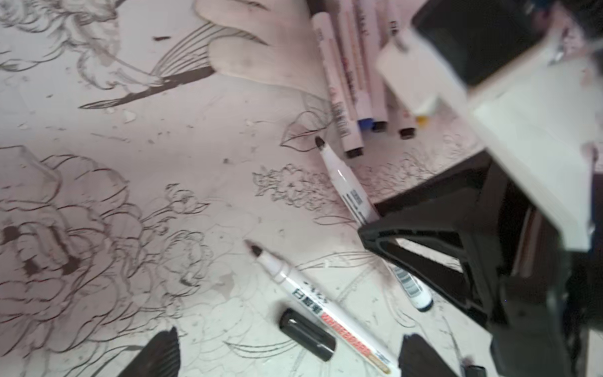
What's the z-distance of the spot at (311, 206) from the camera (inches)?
9.1in

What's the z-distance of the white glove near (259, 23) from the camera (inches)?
8.7in

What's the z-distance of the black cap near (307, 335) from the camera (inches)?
7.9in

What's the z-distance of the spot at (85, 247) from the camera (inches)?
6.5in

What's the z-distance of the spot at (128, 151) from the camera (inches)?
7.1in

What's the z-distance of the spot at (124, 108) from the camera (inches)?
7.2in

